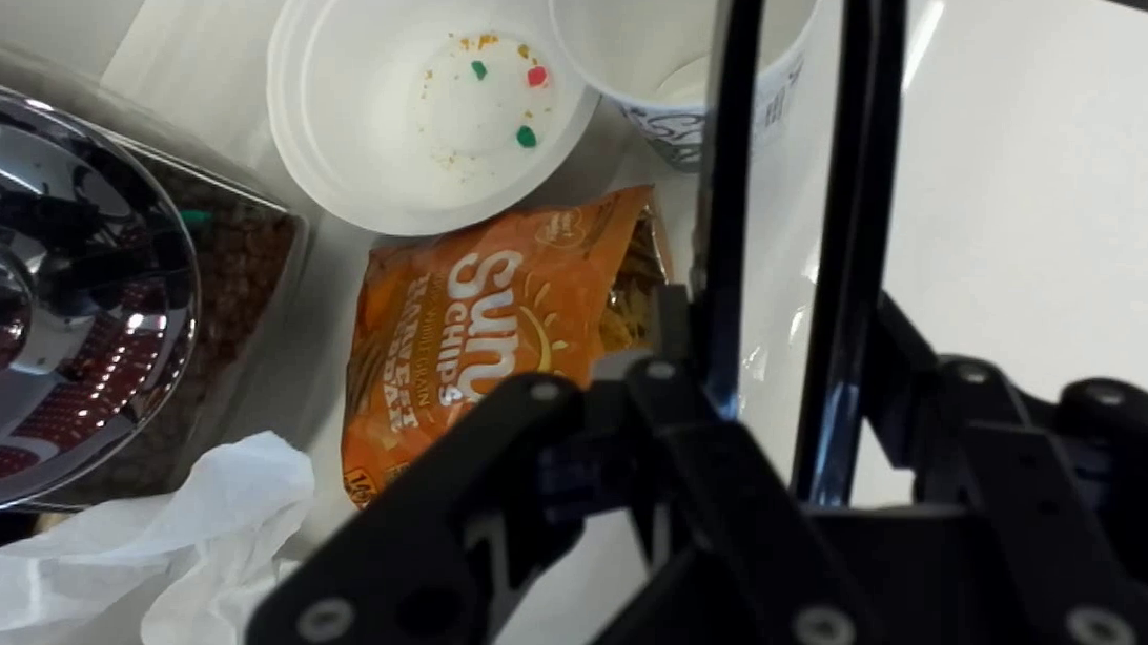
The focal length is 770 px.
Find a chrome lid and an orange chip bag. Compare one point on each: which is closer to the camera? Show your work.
Chrome lid: pixel (72, 263), depth ~ 23.6 cm
Orange chip bag: pixel (507, 299), depth ~ 27.0 cm
Depths: 23.6 < 27.0
Answer: chrome lid
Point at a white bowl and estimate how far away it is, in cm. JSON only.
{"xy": [394, 128], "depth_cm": 38.2}
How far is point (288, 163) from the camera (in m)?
0.329
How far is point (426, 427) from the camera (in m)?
0.277
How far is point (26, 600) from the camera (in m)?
0.257
